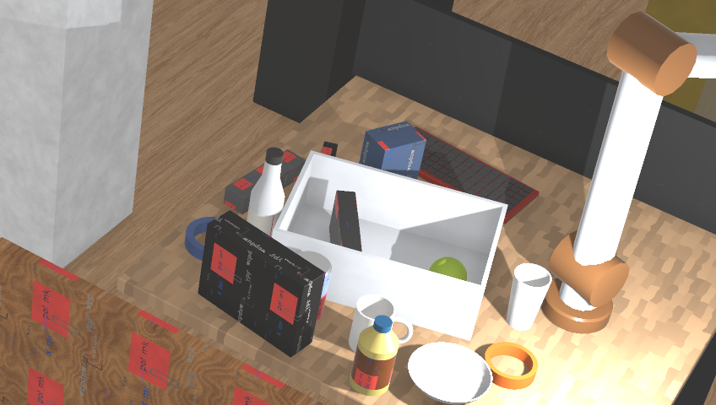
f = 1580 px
- Estimate the real-world distance between the bottle near (375,358) and the keyboard near (471,175).
- ~0.68 m.
- how about the box near (261,283), is it farther than 4 m from the camera
- No.
- Between the box near (261,283) and the point at (263,146), what's the distance?
- ~1.90 m.
